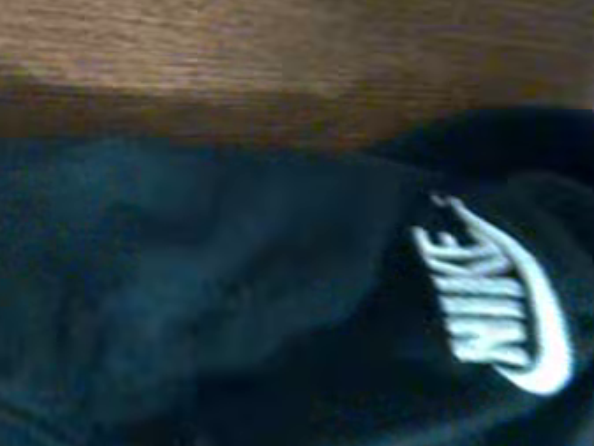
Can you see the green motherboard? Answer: No.
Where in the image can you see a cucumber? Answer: The camera can't see the cucumber from here.
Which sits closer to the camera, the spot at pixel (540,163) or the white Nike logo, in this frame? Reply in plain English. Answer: The white Nike logo, I think.
